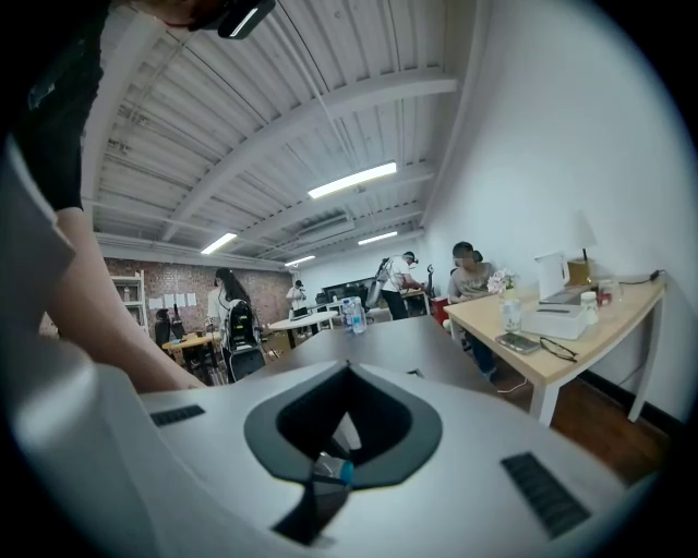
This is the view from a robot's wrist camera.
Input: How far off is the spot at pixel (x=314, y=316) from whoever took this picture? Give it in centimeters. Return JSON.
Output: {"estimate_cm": 238.7}
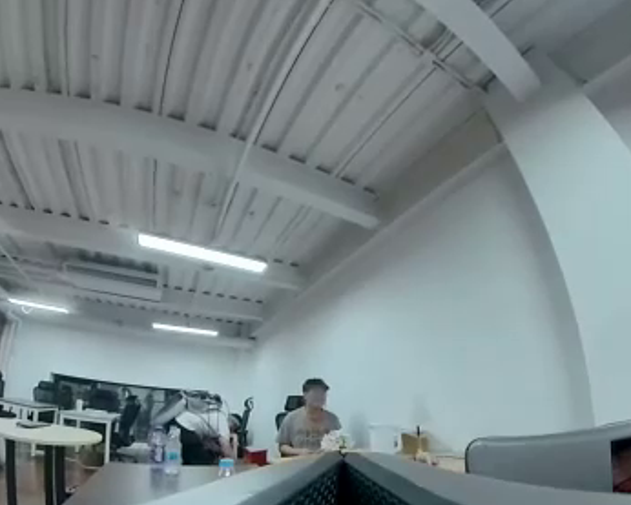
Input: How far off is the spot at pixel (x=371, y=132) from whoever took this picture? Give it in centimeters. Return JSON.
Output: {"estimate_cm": 223.9}
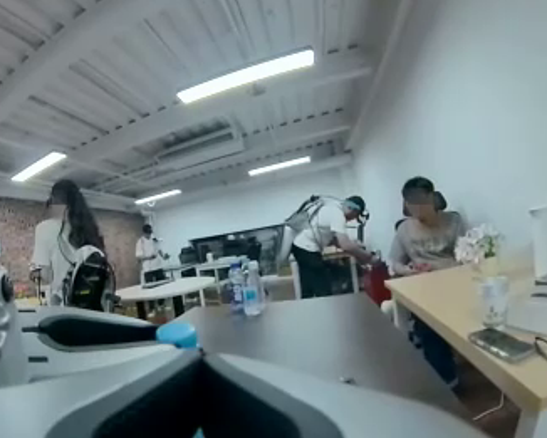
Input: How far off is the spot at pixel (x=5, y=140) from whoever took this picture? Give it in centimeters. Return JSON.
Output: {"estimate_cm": 195.1}
